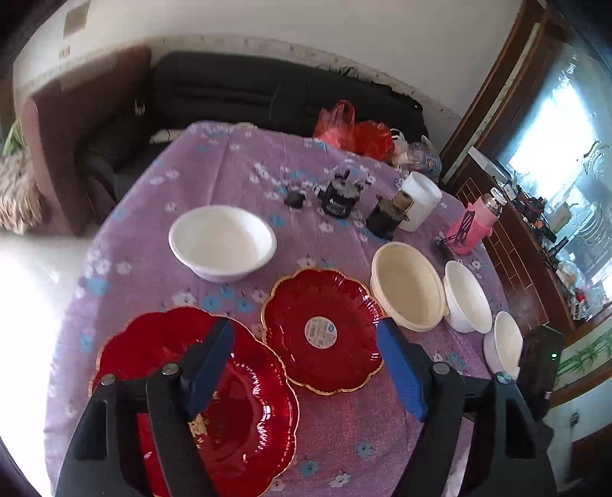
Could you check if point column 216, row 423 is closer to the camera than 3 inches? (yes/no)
no
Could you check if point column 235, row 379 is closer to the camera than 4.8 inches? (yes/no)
no
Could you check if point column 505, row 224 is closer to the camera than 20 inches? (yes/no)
no
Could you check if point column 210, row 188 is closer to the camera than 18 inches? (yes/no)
yes
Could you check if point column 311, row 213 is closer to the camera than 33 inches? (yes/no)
yes
